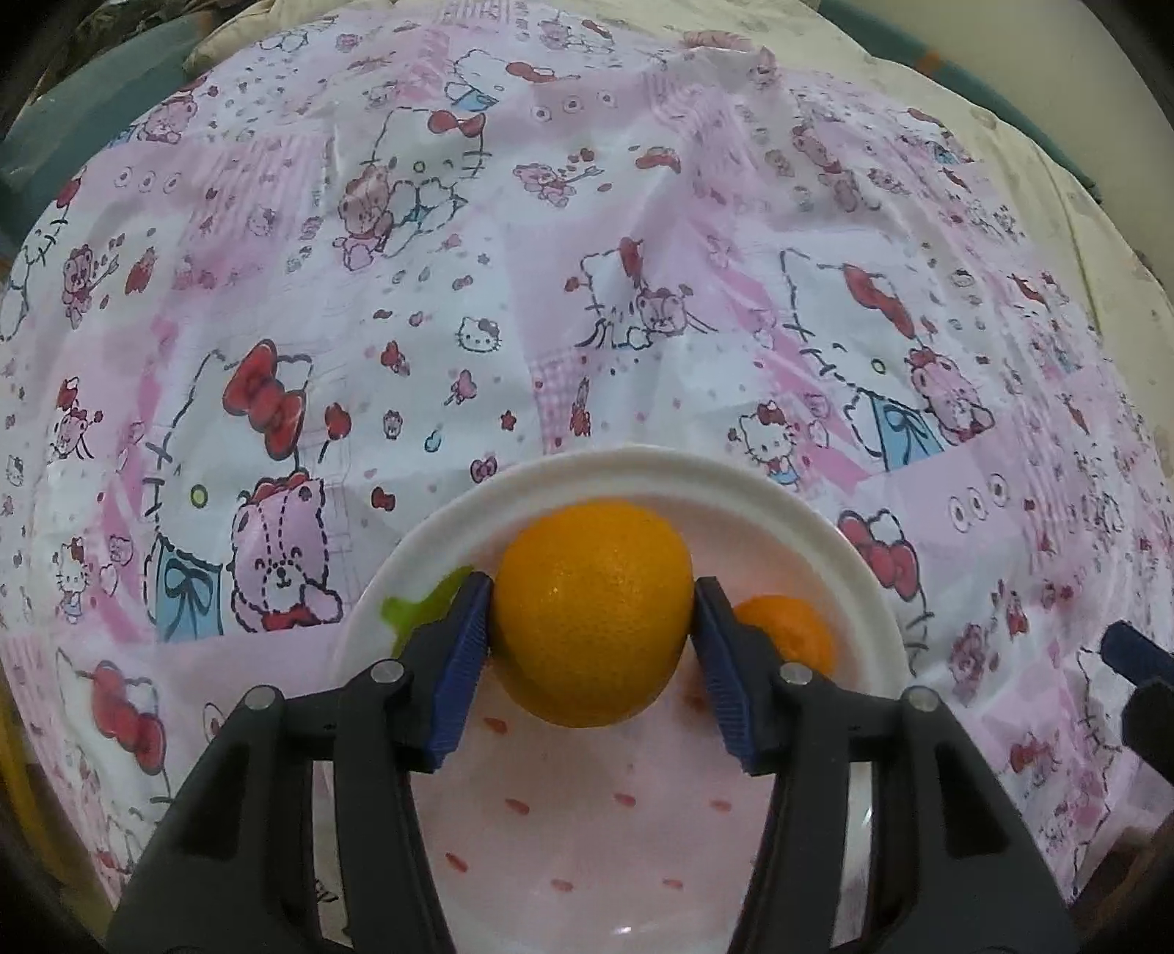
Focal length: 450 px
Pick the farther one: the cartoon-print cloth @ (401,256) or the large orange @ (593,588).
cartoon-print cloth

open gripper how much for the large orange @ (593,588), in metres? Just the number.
0.049

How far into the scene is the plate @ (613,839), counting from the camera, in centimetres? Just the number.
11.8

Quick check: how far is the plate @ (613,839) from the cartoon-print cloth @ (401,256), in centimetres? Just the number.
26.2

